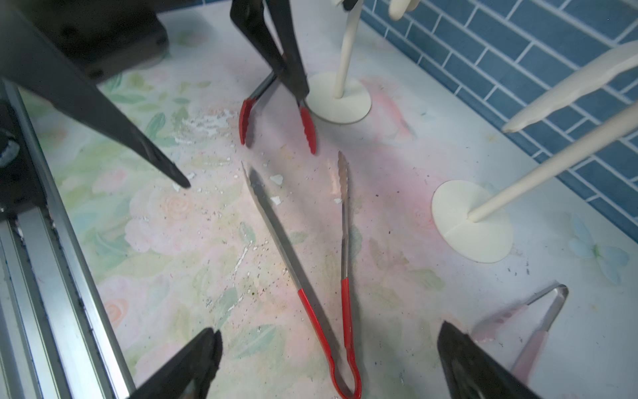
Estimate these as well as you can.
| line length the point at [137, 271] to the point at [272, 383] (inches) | 8 |
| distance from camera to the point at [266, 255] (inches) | 12 |
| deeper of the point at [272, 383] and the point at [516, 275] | point at [516, 275] |
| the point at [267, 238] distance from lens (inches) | 12 |
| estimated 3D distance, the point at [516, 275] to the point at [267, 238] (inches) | 15 |
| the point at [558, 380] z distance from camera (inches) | 11 |
